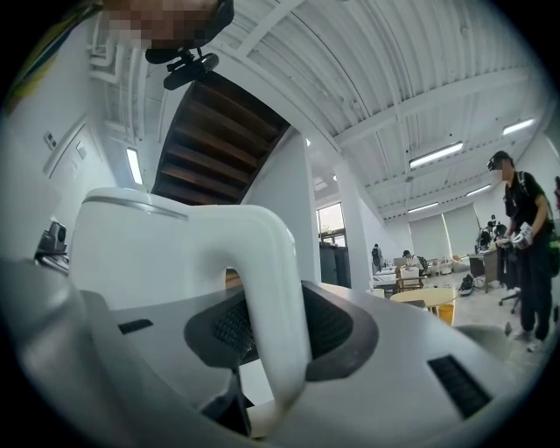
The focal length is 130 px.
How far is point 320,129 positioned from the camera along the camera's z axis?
5.053 ft

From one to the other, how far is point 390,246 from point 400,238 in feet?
1.460

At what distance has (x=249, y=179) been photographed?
1986 millimetres

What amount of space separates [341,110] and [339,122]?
0.211 metres

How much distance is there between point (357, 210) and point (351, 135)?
1170mm

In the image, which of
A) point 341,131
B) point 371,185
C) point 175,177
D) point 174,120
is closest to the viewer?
point 174,120

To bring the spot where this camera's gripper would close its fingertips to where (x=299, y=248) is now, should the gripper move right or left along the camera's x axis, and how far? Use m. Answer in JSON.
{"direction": "right", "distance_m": 0.181}

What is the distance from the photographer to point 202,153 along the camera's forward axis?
1547 millimetres

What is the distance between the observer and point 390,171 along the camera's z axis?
2.523 meters

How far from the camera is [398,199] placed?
3.511m

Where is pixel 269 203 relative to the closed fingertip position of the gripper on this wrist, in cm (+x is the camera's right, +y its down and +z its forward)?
(-14.6, -28.2, 160.9)

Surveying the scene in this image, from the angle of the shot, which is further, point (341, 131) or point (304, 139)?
point (341, 131)

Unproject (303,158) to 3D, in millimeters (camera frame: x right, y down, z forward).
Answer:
(258, -716, 1428)

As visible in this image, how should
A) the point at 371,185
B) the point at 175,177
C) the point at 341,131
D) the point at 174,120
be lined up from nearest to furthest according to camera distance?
the point at 174,120
the point at 175,177
the point at 341,131
the point at 371,185

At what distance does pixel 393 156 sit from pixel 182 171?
3780 mm

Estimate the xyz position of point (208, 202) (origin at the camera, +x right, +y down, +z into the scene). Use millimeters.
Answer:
(-1147, -292, 1942)

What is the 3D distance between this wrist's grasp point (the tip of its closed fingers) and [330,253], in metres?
1.678

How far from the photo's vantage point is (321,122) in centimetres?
168.5

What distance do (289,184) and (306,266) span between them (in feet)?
3.032

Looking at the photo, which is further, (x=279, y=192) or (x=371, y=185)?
(x=371, y=185)

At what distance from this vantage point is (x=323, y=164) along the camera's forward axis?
270.9 centimetres

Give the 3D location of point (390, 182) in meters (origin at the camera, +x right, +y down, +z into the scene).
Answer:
(2.822, -0.988, 2.748)

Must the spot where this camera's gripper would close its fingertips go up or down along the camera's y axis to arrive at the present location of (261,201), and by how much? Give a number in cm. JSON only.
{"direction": "up", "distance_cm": 32.9}

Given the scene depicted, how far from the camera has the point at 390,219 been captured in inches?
160.12

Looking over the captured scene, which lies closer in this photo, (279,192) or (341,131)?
(279,192)

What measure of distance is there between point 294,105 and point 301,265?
174.1 centimetres

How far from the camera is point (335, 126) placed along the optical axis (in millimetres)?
1716
